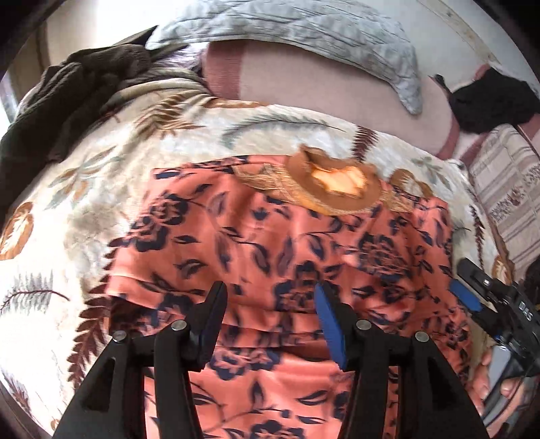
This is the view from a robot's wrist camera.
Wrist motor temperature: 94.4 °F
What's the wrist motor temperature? The wrist motor temperature is 94.4 °F.
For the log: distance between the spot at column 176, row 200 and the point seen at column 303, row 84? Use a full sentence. As the crow flies, the spot at column 176, row 200 to the point seen at column 303, row 84 is 43.6 centimeters.
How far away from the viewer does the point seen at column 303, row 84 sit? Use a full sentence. Seen from the camera, the point seen at column 303, row 84 lies at a depth of 41.3 centimeters.
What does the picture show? A coral garment with a dark floral print lies spread on a bed with leaf-patterned bedding, with black gripper fingers in front.
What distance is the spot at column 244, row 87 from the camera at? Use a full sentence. The spot at column 244, row 87 is at a depth of 42.1 centimeters.
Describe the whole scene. A coral garment with dark flowers and an embroidered neckline lies on cream bedding printed with leaves and ferns. Pillows and dark fabric are around the far edges of the bed. Black gripper fingers reach in from the bottom, and another gripper is at the right, with part of a hand near it.
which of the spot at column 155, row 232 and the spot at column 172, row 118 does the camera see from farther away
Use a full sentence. Comparing how far the spot at column 155, row 232 and the spot at column 172, row 118 are from the camera, the farther is the spot at column 172, row 118.
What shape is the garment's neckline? Rounded
